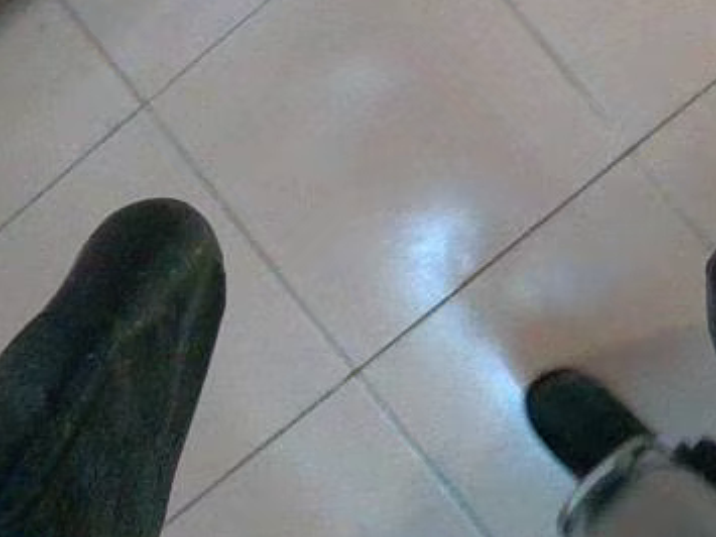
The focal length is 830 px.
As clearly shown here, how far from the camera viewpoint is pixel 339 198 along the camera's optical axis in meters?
0.682

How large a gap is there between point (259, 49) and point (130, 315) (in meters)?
0.643

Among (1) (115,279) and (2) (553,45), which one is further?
(2) (553,45)

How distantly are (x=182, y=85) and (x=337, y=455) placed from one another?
34.0cm

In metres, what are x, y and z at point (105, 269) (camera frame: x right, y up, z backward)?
(-0.026, 0.000, -0.086)

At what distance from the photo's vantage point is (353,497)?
69.0cm

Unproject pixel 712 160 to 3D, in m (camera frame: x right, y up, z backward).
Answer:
(0.281, 0.085, -0.625)

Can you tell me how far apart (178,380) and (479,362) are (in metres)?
0.590

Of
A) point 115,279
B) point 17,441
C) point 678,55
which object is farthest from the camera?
point 678,55

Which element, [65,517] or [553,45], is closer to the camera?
[65,517]

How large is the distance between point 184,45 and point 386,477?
403 millimetres

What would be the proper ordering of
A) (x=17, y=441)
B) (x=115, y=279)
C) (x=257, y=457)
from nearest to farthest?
(x=17, y=441) → (x=115, y=279) → (x=257, y=457)

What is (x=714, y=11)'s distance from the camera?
2.026ft

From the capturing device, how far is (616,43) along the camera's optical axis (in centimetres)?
63.2

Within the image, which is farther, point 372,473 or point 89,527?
point 372,473

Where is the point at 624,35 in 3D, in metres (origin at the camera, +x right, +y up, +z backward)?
(0.212, 0.186, -0.631)

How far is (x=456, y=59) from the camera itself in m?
0.657

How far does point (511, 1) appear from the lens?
0.647m

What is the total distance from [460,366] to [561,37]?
0.279 m

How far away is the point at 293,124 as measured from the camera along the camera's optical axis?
0.687 metres

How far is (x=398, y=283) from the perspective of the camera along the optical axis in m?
0.676

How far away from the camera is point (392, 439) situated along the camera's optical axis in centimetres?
68.2

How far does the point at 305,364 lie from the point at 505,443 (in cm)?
17.8
